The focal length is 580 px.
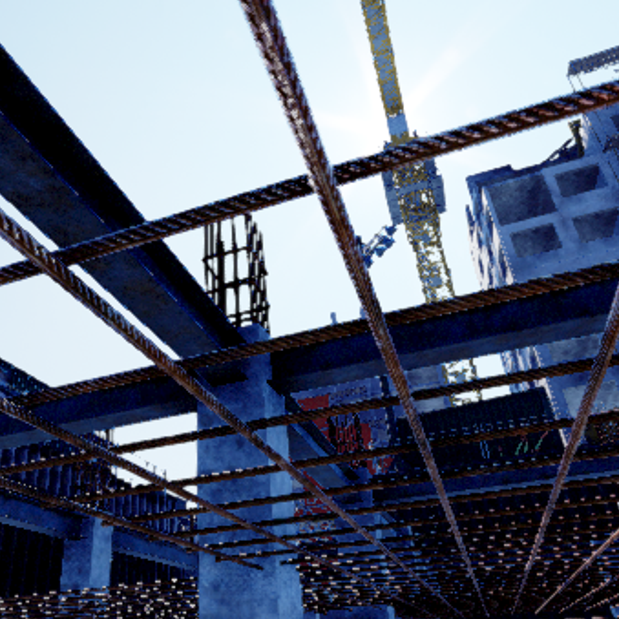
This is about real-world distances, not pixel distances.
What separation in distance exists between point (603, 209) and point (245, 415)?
43384mm

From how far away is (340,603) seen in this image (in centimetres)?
767

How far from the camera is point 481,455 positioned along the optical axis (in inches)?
884

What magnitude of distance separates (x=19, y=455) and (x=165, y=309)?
13.8 m

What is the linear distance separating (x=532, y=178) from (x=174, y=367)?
4819 centimetres

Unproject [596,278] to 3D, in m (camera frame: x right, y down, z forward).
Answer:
(0.54, -0.06, 1.19)

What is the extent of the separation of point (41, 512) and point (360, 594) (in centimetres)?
556

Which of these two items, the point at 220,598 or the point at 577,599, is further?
the point at 577,599

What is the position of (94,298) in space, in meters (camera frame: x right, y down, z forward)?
(-0.38, -0.02, 1.00)

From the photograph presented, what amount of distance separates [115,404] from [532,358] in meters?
40.7

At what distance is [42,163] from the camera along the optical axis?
2639 mm

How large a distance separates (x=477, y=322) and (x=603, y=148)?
1799 inches

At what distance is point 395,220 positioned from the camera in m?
64.5

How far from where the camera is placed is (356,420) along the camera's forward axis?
9959 millimetres

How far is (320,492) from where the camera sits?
2316 millimetres

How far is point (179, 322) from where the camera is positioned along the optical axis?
3.97 meters

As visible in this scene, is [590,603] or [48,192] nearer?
[48,192]

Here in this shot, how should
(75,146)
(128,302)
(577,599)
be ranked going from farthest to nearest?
1. (577,599)
2. (128,302)
3. (75,146)

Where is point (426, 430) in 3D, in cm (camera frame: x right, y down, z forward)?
(450, 485, 2371)

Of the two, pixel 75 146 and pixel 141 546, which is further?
pixel 141 546

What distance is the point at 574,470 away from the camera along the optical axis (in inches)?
347

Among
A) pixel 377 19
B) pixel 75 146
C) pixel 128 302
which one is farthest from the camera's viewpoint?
pixel 377 19

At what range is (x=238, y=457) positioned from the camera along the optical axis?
4.56 m
